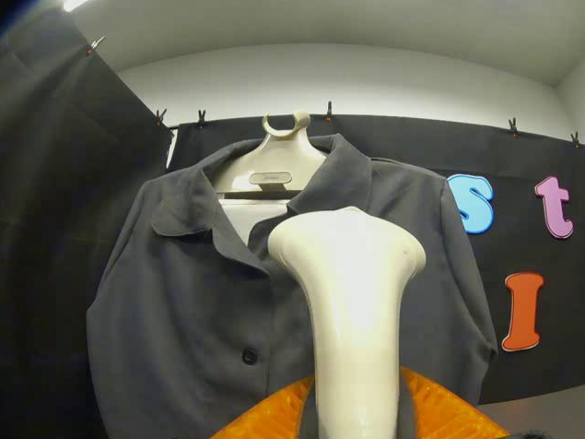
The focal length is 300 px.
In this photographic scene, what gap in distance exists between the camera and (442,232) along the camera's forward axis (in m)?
0.289

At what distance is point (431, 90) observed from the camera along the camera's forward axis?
1.948 metres

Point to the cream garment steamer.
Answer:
(351,348)

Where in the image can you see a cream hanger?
(279, 154)

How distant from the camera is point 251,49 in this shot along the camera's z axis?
2419 millimetres

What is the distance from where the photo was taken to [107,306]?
0.967 ft

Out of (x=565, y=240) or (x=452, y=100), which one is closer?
(x=565, y=240)

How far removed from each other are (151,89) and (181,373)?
3.008 meters

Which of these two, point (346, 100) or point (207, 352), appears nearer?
point (207, 352)

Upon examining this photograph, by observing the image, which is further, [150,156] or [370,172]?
[150,156]

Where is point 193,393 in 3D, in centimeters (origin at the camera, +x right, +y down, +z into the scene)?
(-11.4, 19.4, 24.9)

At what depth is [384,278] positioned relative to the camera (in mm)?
133

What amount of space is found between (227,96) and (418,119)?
159.4cm

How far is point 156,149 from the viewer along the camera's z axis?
1288 mm

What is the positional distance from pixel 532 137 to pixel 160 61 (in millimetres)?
3440

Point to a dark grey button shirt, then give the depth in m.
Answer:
(194,311), 0.288 m

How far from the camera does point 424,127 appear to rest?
1134 mm

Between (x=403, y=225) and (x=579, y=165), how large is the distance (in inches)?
55.18

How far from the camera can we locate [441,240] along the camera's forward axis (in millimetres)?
286

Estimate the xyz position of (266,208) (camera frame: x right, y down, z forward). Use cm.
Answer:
(-2.9, -1.4, 33.3)
